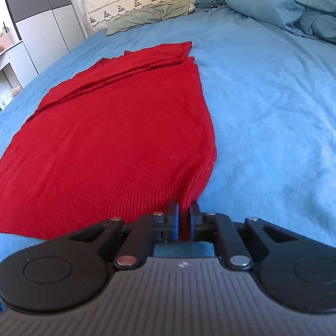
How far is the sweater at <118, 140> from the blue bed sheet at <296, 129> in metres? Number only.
0.197
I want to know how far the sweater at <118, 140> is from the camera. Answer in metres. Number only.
0.210
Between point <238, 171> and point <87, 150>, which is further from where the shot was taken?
point <87, 150>
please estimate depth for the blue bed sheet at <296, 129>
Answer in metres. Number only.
0.172
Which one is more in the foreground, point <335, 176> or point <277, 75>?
point <335, 176>
